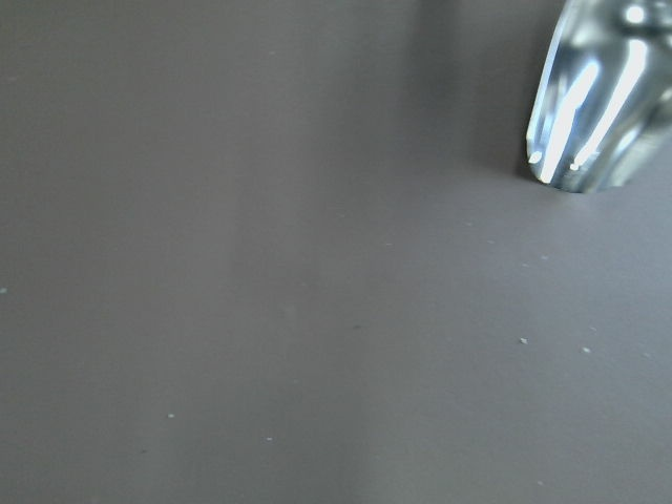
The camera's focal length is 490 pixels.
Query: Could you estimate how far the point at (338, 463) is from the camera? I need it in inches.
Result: About 12.0in.
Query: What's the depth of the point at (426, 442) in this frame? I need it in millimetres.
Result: About 303mm.
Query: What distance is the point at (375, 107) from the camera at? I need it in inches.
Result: About 13.0in.
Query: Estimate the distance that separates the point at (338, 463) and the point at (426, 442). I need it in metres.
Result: About 0.057m.
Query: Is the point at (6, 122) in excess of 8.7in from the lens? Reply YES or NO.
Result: YES.
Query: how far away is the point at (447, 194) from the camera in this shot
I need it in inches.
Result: About 12.6in.
